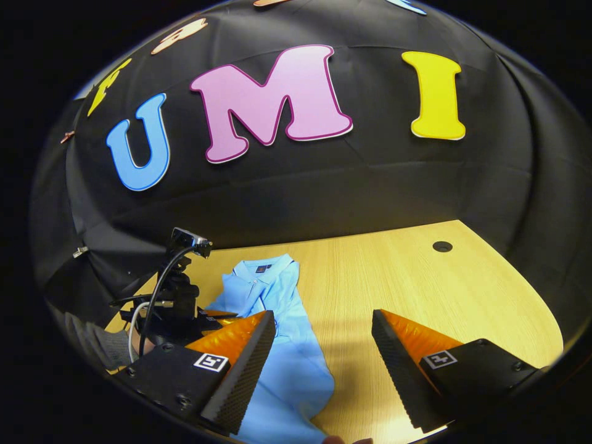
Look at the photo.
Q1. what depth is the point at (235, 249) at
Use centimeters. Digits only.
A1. 65.5

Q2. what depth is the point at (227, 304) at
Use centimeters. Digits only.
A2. 36.3

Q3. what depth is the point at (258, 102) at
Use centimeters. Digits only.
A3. 36.8

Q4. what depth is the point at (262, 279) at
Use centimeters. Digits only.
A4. 47.0

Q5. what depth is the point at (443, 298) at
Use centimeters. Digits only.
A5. 24.1

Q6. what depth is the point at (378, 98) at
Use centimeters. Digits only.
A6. 33.6

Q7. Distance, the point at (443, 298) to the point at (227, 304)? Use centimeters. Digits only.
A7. 41.1

